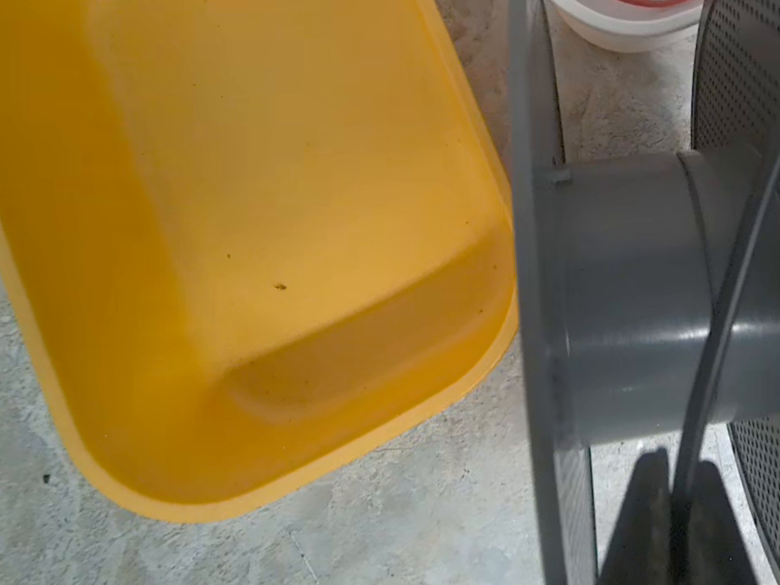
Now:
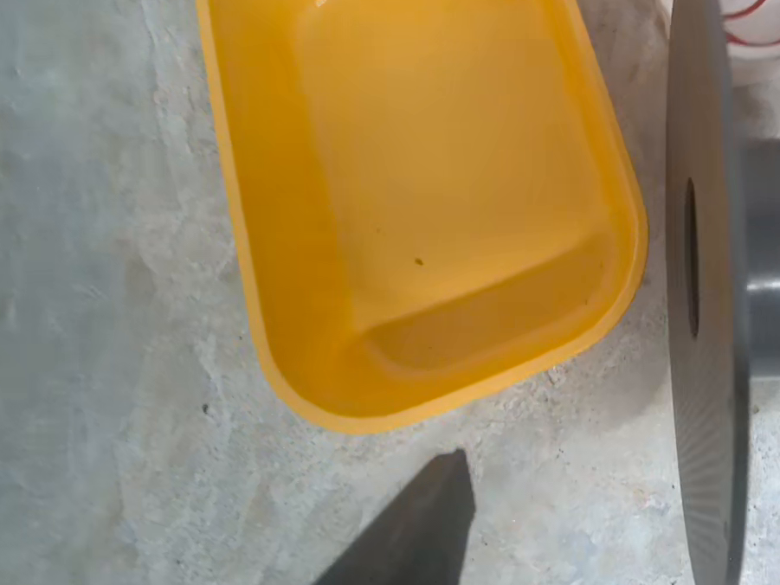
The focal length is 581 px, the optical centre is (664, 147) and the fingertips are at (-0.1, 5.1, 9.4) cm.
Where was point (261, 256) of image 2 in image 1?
[52, 329]
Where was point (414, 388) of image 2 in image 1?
[289, 437]
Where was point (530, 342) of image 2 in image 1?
[421, 366]
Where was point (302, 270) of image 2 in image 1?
[123, 328]
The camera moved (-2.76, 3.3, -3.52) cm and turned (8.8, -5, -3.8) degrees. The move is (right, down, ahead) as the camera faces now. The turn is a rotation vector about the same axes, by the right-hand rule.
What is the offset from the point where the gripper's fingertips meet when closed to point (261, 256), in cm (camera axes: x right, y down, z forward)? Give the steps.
Match in image 1: (52, 329)
Lens distortion: small
With the camera's turn undone = (52, 329) rotated by (-8.8, 5, 3.8) degrees = (109, 373)
Shift in x = 109 - 261 = -152 px
Pixels from centre = 109 - 664 = -555 px
Depth = (focal length * move right - pixels from centre * move ahead) / shift = (581 * (-2.76) - (-555) * (-3.52)) / (-152) = (-1603.56 - 1953.6) / (-152) = -3557.16 / (-152) = 23.4 cm
Right of the camera: about -16.2 cm
Down from the camera: about 4.0 cm
From the fingertips = (right, down, depth) - fingertips = (-16.2, 4.0, 23.4) - (-0.1, 5.1, 9.4) = (-16.1, -1.1, 14.0) cm
Is that point where the fingertips would close? no
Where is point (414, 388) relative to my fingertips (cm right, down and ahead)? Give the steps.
Match in image 1: (289, 437)
Lens distortion: small
With the camera's turn undone = (289, 437) rotated by (-8.8, 5, 3.8) degrees = (307, 512)
Shift in y = 512 - 388 = 124 px
Pixels from centre = 512 - 147 = 365 px
Depth = (focal length * move down - pixels from centre * move ahead) / shift = (581 * 3.3 - 365 * (-3.52)) / 124 = (1917.3 - (-1284.8)) / 124 = 3202.1 / 124 = 25.8 cm
Right of the camera: about -11.0 cm
Down from the camera: about 9.9 cm
From the fingertips = (right, down, depth) - fingertips = (-11.0, 9.9, 25.8) - (-0.1, 5.1, 9.4) = (-10.9, 4.8, 16.4) cm
Is that point where the fingertips would close? no
